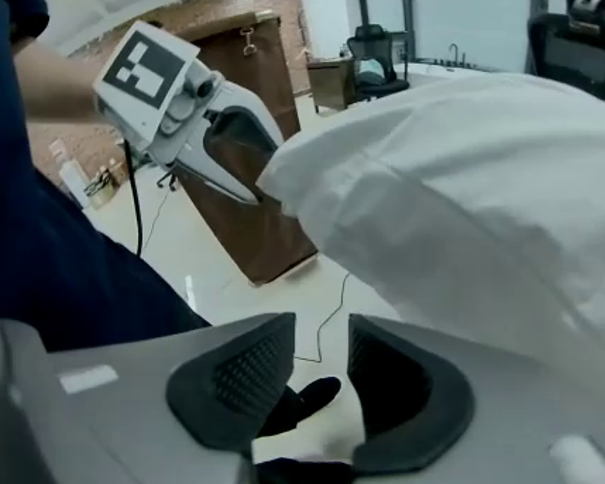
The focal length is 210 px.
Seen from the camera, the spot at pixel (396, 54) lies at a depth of 221 centimeters.
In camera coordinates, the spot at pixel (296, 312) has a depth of 101 centimeters.
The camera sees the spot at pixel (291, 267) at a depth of 96 centimeters.
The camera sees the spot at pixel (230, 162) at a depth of 56 centimeters.
